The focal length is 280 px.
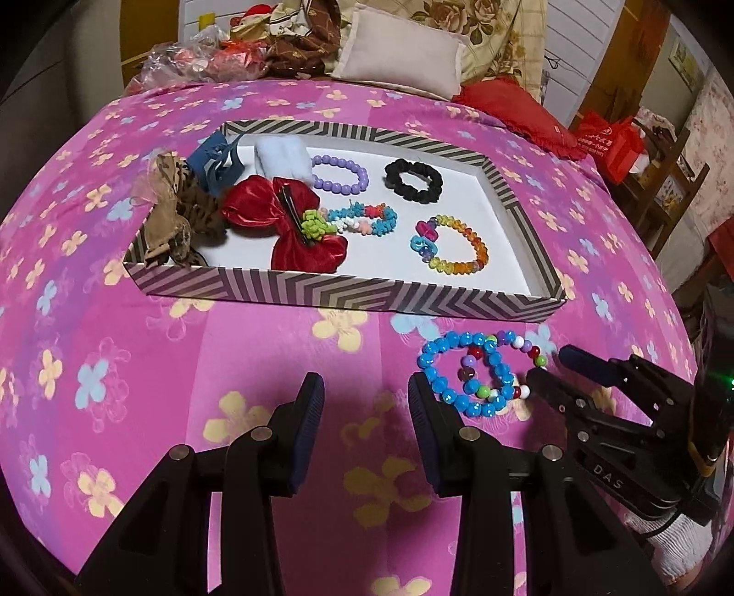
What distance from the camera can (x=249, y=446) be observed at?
0.228 feet

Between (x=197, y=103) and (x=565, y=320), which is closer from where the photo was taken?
(x=565, y=320)

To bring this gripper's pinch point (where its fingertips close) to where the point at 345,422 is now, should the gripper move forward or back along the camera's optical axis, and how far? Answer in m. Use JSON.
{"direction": "forward", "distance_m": 0.020}

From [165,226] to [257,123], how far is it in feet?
0.68

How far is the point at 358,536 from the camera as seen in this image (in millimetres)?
116

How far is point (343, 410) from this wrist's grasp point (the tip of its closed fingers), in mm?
36

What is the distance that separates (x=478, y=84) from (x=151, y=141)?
904 millimetres

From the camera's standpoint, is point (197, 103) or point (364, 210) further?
point (197, 103)

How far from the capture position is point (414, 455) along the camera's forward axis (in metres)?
0.15

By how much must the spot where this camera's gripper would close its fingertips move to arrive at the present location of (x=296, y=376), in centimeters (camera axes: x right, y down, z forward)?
(-4.2, 0.6, 2.9)

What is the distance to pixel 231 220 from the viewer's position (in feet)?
0.61

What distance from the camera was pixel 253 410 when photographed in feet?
0.47

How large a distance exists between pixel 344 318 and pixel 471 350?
0.09m

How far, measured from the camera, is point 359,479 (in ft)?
0.44

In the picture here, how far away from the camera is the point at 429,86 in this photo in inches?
25.48

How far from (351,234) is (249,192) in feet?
0.29

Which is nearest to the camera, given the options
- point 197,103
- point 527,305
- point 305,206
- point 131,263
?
point 131,263

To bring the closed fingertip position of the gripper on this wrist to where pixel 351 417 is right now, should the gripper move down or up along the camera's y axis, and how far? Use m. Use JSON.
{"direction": "down", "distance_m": 0.028}

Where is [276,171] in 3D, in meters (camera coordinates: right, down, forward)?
(-0.077, -0.116, 0.211)

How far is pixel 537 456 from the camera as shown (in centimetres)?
6.2

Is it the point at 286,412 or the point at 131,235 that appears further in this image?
the point at 131,235

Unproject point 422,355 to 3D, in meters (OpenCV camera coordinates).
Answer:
(0.035, 0.030, 0.174)

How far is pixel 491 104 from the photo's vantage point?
1.912ft

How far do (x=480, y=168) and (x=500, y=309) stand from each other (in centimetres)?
22.9

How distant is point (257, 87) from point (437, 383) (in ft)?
2.17

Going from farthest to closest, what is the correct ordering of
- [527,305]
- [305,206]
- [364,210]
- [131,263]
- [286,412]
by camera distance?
[364,210] → [305,206] → [527,305] → [131,263] → [286,412]

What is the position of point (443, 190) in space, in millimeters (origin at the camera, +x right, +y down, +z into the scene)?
(85, -132, 290)
